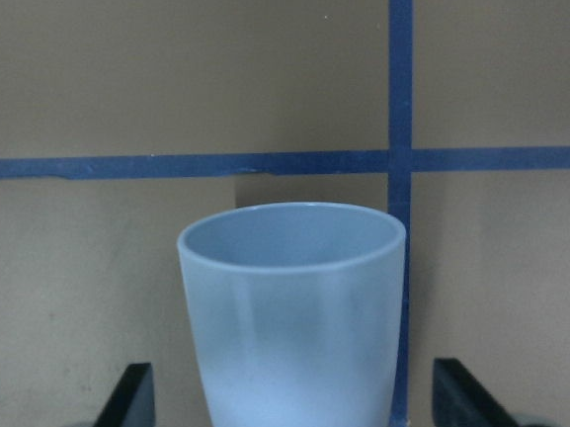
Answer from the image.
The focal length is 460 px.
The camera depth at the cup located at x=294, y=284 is one hundred thirty-one millimetres.
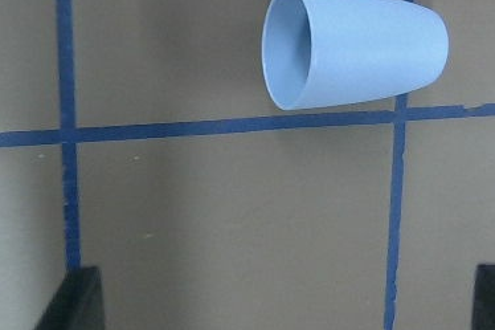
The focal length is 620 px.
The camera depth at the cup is three hundred sixty-five millimetres.
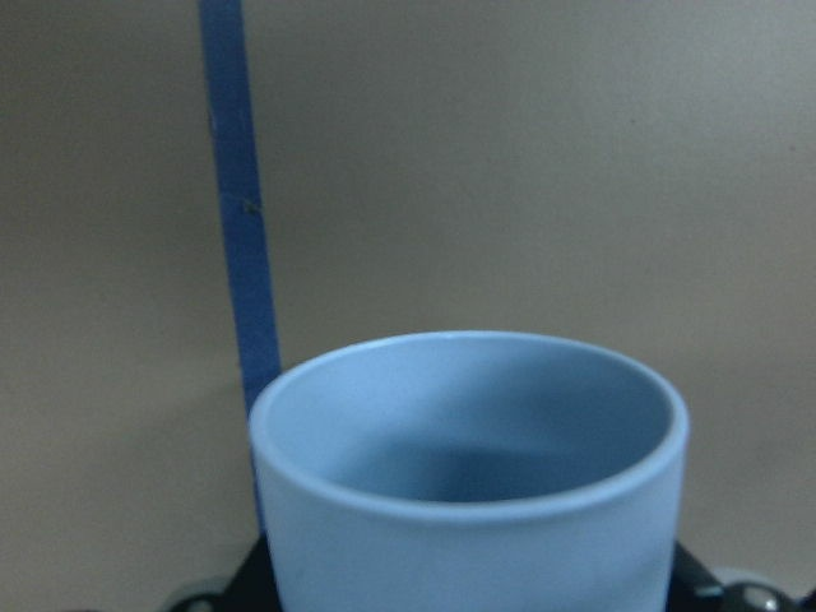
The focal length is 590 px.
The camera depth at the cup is one hundred sixty-four millimetres.
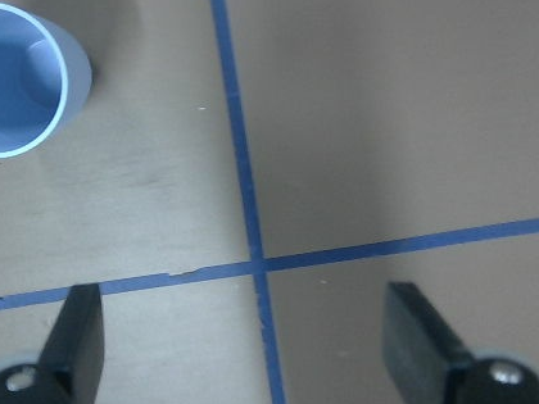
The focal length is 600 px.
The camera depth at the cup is three hundred ninety-six millimetres.
